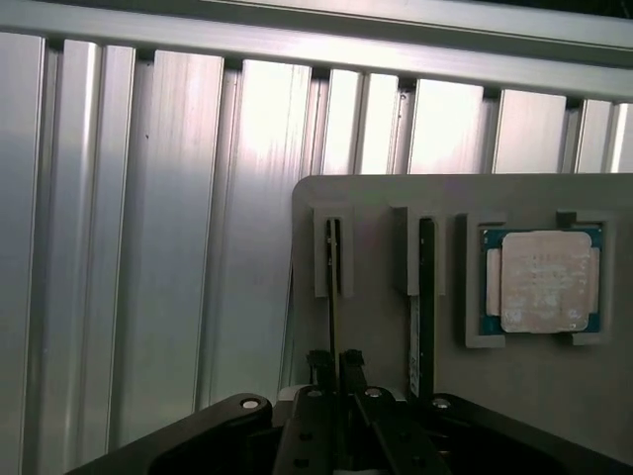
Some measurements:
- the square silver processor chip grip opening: 41 mm
